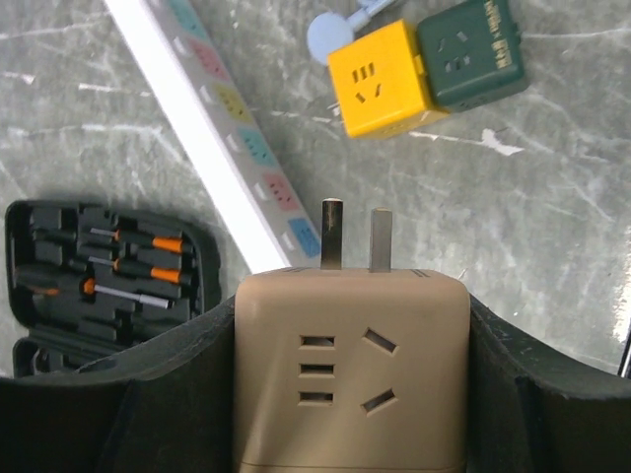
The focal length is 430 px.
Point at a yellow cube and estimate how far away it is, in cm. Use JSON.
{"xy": [378, 73], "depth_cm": 27.4}
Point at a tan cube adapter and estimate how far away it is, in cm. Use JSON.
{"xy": [352, 335], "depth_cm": 10.0}
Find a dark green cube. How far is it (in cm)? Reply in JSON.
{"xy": [467, 36], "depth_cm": 25.8}
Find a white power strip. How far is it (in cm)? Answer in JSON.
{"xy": [261, 211], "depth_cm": 30.1}
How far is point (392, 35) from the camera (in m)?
0.266
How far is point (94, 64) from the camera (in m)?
0.421
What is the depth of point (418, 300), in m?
0.101
